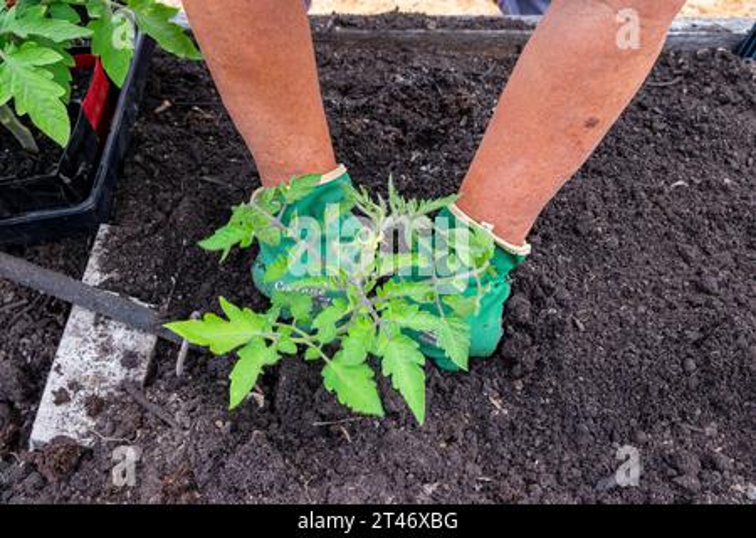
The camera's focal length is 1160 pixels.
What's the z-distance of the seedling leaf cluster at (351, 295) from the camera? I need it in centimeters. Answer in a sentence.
The depth of the seedling leaf cluster at (351, 295) is 99.0 centimeters.
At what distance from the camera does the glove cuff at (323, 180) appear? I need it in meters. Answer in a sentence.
Relative to the camera, the glove cuff at (323, 180) sits at a depth of 1.118 meters.
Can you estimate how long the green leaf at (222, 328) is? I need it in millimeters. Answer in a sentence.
The real-world length of the green leaf at (222, 328) comes to approximately 86 millimeters.
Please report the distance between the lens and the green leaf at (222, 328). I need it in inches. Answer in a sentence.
Looking through the camera, the green leaf at (222, 328) is about 38.4 inches away.
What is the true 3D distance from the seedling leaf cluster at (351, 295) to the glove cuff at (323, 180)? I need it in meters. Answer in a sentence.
In the real scene, the seedling leaf cluster at (351, 295) and the glove cuff at (323, 180) are separated by 0.169 meters, point to point.
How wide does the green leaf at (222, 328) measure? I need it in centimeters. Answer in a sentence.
The width across the green leaf at (222, 328) works out to 4.7 centimeters.
